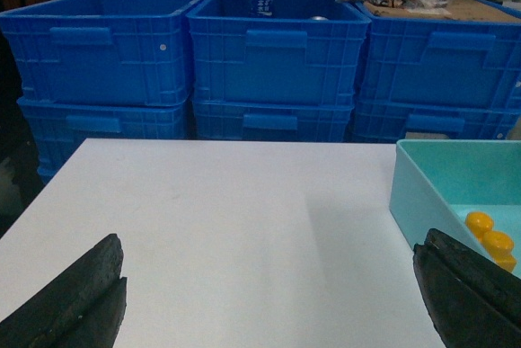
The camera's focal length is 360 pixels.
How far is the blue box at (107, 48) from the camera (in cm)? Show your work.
True size ≈ 30.9 cm
Opposite edges: (11, 48), (190, 48)
Apparent size = 190 - 11 = 179 px
Depth = focal length · true size / apparent size = 360 · 30.9 / 179 = 62.1 cm
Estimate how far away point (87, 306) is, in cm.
8.1
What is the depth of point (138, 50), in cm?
60.3
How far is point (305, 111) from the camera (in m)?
0.682
